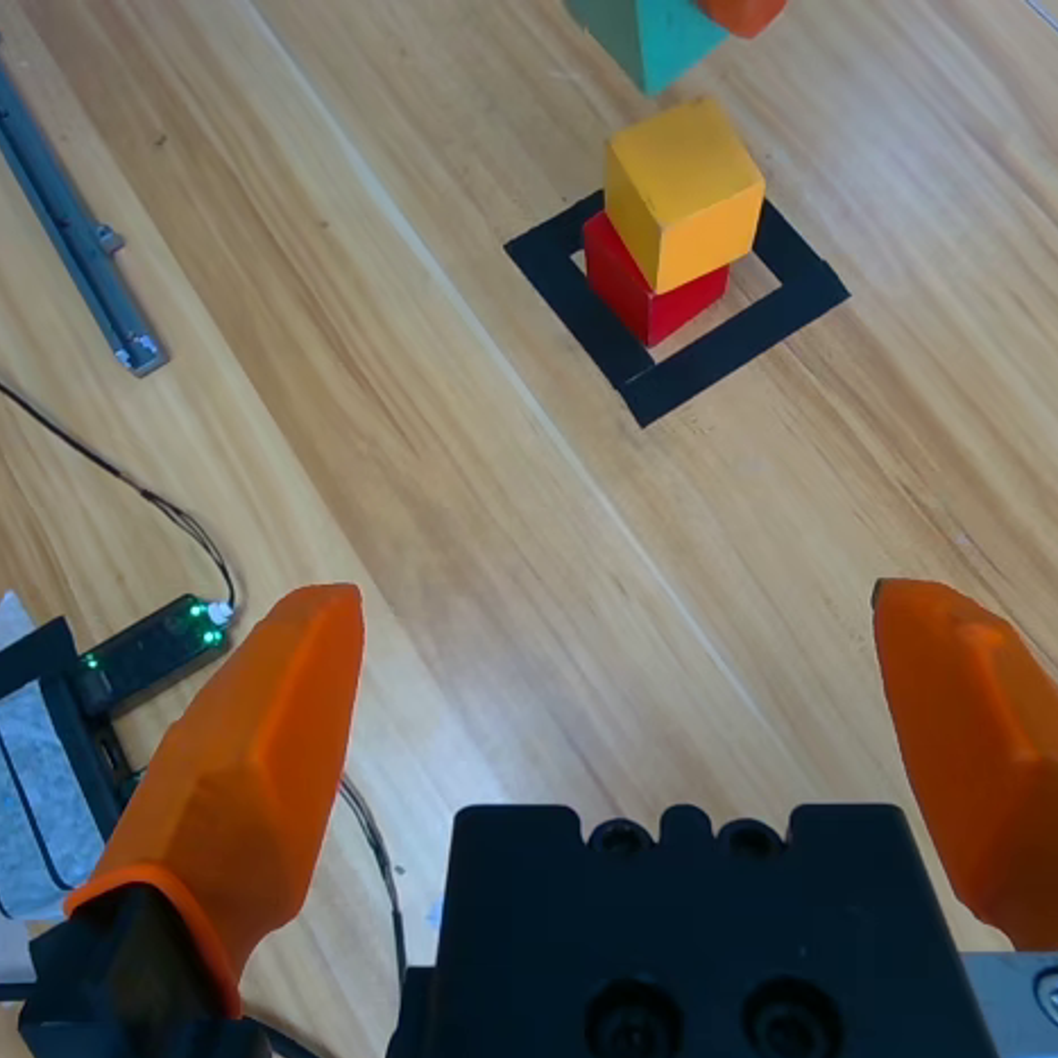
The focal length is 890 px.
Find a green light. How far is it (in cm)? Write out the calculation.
Position in the image: (157, 646)
Opposite edges: (82, 696), (231, 609)
Size in pixels = √((231 - 82)² + (696 - 609)²) = 173 px
Real size ≈ 6.1 cm
Distance from the camera = focal length · real size / size in pixels = 890 · 6.1 / 173 = 31.4 cm
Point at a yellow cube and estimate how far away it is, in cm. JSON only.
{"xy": [687, 191], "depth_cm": 28.3}
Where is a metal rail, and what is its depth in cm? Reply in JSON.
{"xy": [48, 191], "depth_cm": 37.7}
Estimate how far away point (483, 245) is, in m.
0.373
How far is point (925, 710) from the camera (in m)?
0.125
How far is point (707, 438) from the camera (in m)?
0.346
